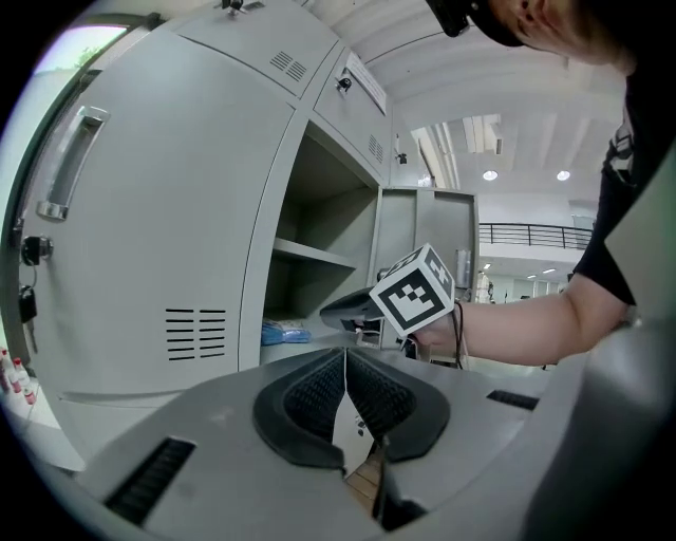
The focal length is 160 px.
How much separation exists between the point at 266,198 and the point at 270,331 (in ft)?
0.826

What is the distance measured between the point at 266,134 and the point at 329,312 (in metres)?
0.276

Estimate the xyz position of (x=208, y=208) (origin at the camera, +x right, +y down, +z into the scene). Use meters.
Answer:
(-0.139, -0.065, 0.135)

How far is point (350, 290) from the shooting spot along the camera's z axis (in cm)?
44.3

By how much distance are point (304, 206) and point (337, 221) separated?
0.228 metres

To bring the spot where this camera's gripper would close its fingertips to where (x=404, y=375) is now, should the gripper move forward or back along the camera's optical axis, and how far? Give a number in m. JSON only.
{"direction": "back", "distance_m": 0.047}

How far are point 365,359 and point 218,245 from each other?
0.180 metres

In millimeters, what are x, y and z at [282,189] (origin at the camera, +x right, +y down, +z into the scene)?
(-80, -112, 202)

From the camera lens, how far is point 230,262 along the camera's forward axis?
0.162 m

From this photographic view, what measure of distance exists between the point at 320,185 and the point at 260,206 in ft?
1.073

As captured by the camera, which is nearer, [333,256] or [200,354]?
[200,354]

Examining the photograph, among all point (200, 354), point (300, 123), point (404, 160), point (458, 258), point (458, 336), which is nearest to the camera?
point (200, 354)

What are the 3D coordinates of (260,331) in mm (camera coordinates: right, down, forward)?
(-108, 84, 197)

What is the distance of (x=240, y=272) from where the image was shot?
0.172 meters

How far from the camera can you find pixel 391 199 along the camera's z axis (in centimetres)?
39.0

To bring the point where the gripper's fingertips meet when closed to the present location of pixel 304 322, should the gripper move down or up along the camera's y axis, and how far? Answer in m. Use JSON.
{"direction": "down", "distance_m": 0.119}

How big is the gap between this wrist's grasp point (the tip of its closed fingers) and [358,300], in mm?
152

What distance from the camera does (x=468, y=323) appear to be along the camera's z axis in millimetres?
162

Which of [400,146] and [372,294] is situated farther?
[400,146]

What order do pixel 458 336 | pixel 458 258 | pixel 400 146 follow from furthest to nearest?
pixel 400 146 > pixel 458 258 > pixel 458 336

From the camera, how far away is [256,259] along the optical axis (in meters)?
0.186

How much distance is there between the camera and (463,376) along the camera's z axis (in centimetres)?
5.4

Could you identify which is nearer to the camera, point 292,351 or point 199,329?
point 199,329

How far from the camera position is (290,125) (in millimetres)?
191

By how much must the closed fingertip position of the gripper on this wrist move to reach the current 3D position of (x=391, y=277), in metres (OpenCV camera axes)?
(0.045, -0.046, 0.049)

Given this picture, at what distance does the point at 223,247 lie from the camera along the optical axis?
0.154 meters

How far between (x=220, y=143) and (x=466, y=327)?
36.5 cm
